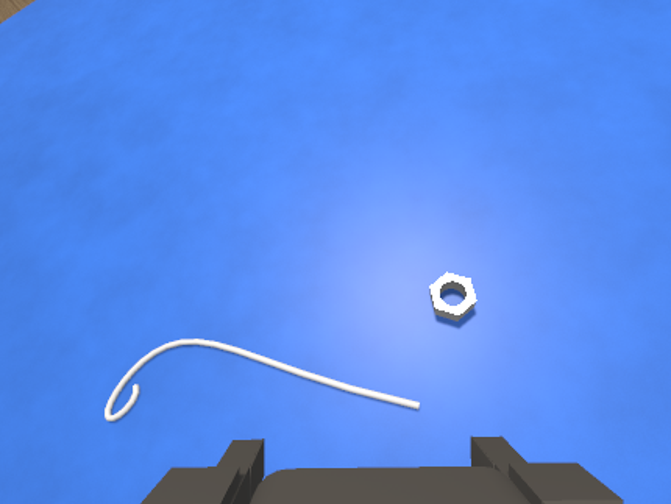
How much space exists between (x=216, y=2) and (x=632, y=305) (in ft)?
1.71

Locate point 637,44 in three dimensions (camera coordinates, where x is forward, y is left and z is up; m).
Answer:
(0.319, -0.244, 0.167)

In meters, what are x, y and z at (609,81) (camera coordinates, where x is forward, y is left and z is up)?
(0.308, -0.215, 0.133)

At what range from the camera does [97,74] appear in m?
0.46

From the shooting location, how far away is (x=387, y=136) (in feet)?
1.09

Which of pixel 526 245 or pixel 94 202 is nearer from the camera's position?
pixel 526 245

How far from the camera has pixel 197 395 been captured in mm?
265

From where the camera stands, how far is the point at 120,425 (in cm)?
26.7

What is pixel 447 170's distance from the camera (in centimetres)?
30.3

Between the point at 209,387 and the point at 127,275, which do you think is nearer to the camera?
the point at 209,387

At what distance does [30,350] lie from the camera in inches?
12.25

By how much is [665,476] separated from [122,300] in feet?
1.21

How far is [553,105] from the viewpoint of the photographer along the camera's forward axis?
0.31 metres

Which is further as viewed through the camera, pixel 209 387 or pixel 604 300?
pixel 209 387

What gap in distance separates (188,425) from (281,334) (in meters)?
0.09

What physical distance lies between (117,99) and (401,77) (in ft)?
1.00

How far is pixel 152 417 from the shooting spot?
265mm
